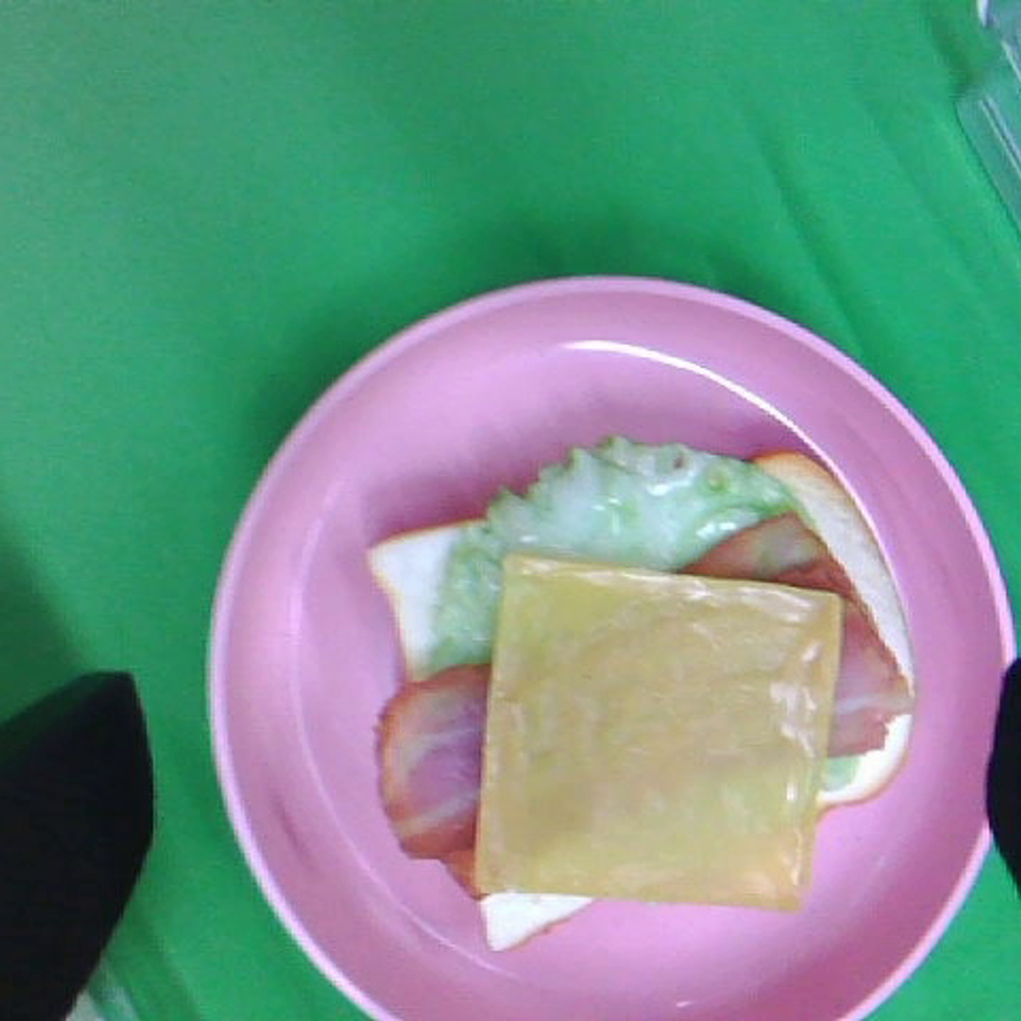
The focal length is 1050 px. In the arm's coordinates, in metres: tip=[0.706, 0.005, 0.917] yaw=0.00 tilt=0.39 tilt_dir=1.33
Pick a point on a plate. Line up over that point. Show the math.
Plate: at (520, 373)
Going straight down, the gripper lands at: (499, 595)
Error right in the picture ≈ 0.005 m
Error up in the picture ≈ 0.059 m
Picture right, in the arm's axes = (cos(yaw), sin(yaw)) = (cos(0.00), sin(0.00)) = (1.000, 0.000)
Picture up, in the arm's axes = (-sin(yaw), cos(yaw)) = (0.000, 1.000)
Move = error right * picture right + error up * picture up = 0.005 * (1.000, 0.000) + 0.059 * (0.000, 1.000) = (0.005, 0.059) m
Goal = tip + move = (0.706, 0.005) + (0.005, 0.059) = (0.711, 0.064) m
Distance to move = sqrt(0.005^2 + 0.059^2) = 0.059 m
Lined up before the move (within 0.02 m)? 0.059 >= 0.02, so no
